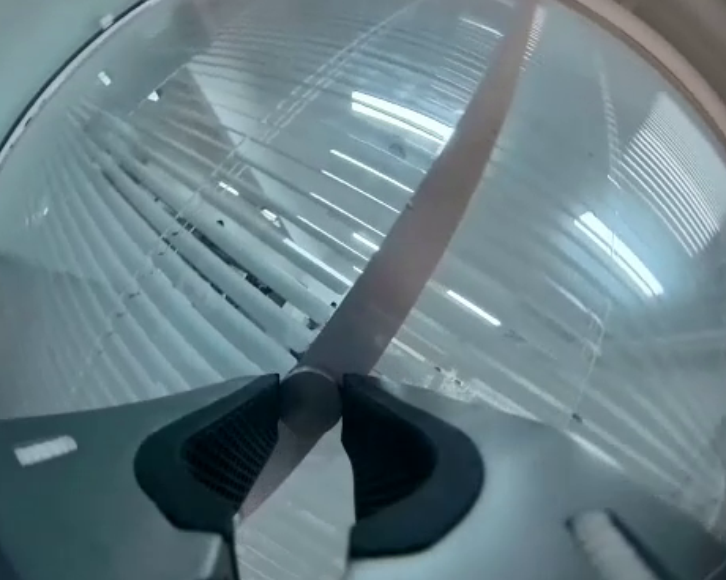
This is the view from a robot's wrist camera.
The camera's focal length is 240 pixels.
Q: Which is nearest the camera out of the point at column 430, row 424 and the small round knob at column 305, row 407? Tell me briefly.
A: That would be the point at column 430, row 424.
Q: The point at column 461, row 161 and the point at column 463, row 382: how much farther off is the second one? Tell me briefly.
A: Depth difference is 2.1 centimeters.
Q: Quick check: how far is the small round knob at column 305, row 407 from the point at column 286, row 464? Tell me briefly.
A: Straight line: 3.7 centimeters.
Q: closest to cam between the point at column 204, row 401 and the point at column 286, row 464? Tell me briefly.
A: The point at column 204, row 401 sits closer.
Q: Report the depth value at the point at column 160, row 404. Tell me briefly.
A: Somewhere near 5.5 centimeters.
Q: Tell me the distance from the viewpoint to the point at column 243, row 453. Tell me briefly.
A: 7.3 centimeters or so.
Q: how far between the point at column 204, row 401 and the point at column 461, row 161
Tell me briefly.
A: Just about 16.1 centimeters.
